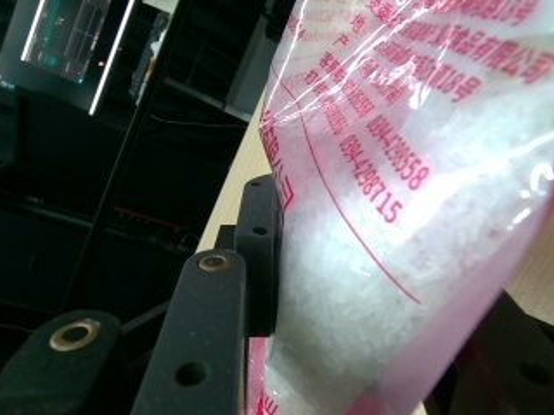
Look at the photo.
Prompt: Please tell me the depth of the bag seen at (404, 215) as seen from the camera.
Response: 6.2 centimetres

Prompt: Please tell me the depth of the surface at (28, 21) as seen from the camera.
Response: 140.6 centimetres

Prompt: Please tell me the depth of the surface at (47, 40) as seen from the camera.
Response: 143.5 centimetres

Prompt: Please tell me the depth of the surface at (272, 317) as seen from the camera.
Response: 8.5 centimetres

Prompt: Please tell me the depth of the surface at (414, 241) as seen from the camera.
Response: 6.0 centimetres

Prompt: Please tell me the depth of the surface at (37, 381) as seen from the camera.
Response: 5.1 centimetres

